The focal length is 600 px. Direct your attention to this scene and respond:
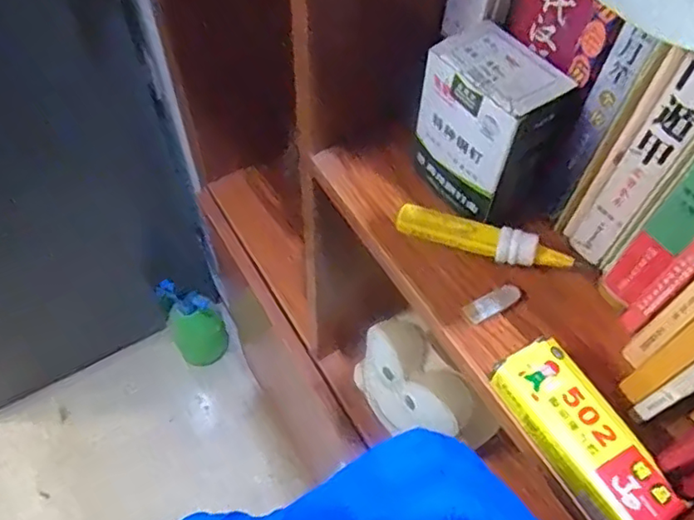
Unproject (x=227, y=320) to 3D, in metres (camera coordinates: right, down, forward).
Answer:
(-0.300, 0.151, 1.487)

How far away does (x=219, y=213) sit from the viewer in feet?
3.441

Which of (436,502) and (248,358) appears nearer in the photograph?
(436,502)

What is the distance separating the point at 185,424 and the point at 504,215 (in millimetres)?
1299

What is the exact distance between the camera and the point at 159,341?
148.7cm

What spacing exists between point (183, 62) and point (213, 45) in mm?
70

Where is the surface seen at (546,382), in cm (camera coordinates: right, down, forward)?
(10.3, 6.4, 31.5)

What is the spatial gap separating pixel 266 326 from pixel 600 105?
1237 millimetres

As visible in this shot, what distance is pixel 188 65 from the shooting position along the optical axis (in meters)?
1.131

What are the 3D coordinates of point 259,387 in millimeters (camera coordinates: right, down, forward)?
(-223, 324, 1515)

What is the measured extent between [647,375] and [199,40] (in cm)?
99.0

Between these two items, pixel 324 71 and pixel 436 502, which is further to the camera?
pixel 324 71

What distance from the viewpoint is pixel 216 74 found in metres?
1.171

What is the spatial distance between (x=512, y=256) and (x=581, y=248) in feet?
0.162

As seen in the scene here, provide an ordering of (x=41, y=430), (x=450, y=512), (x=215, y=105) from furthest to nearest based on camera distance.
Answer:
(x=41, y=430)
(x=215, y=105)
(x=450, y=512)

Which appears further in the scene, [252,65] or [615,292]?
[252,65]

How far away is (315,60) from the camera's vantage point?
0.365 meters

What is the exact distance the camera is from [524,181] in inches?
14.82

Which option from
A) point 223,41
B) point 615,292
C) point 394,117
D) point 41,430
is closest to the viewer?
point 615,292

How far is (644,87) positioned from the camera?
0.962 ft

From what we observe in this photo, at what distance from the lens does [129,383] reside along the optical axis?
1480 millimetres

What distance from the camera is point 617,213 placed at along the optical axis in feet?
1.136

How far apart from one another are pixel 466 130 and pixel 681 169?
0.364ft
